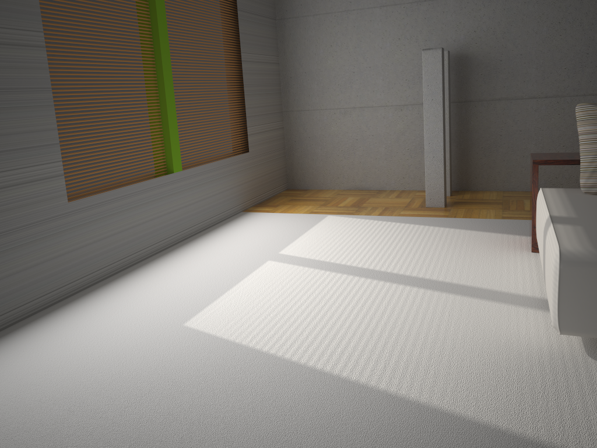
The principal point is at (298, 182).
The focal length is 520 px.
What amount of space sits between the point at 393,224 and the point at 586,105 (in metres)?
2.01

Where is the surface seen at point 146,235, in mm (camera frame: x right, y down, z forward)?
(-1309, 453, 4441)

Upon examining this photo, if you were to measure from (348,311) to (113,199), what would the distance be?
211 cm

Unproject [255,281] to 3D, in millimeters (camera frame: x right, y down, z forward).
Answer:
(-310, 714, 3731)

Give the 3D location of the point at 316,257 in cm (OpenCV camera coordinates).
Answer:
(15, 61, 418)

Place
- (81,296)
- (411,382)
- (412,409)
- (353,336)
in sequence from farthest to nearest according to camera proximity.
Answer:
(81,296) > (353,336) > (411,382) > (412,409)

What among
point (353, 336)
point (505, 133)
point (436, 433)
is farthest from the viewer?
point (505, 133)

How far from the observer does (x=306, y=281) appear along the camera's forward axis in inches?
144

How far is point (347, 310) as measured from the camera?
313 cm

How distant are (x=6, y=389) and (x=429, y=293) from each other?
242 cm

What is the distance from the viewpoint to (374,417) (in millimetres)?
2096

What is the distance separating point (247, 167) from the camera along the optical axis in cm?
616

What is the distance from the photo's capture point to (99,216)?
3930mm

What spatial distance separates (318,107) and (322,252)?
10.0ft

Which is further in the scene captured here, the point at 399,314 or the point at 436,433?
the point at 399,314

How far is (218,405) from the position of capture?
7.37ft

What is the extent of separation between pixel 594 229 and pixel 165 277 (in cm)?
288

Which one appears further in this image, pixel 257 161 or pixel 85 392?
pixel 257 161

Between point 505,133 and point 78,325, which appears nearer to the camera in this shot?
point 78,325

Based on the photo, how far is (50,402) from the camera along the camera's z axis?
2356 millimetres

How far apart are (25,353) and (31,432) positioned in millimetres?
821

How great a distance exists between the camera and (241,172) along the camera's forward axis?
6.01m

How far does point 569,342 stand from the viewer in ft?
8.49
